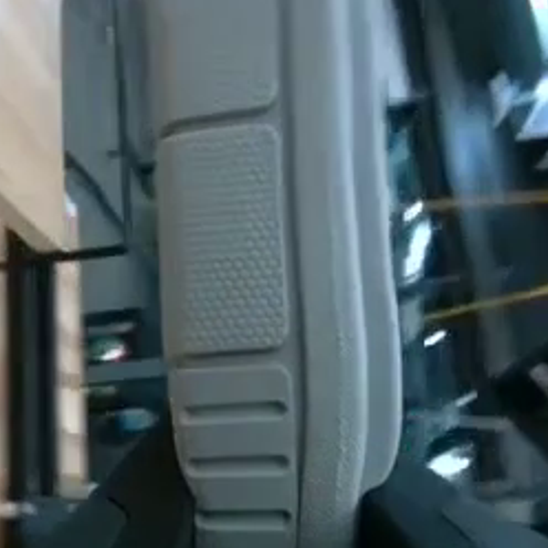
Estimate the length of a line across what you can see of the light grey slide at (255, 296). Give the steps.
True size ≈ 2.4 cm
Edge pixels: (162, 301), (392, 291)
Size in the image = √((392 − 162)² + (301 − 291)²) = 230 px
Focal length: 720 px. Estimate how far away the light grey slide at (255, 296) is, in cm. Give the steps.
Depth = focal length × true size / size in the image = 720 × 2.4 / 230 = 7.5 cm
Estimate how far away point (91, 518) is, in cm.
6.8
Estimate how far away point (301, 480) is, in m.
0.075
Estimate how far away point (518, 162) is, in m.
4.569
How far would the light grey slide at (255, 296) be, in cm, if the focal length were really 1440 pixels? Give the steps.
Depth = focal length × true size / size in the image = 1440 × 2.4 / 230 = 15.0 cm
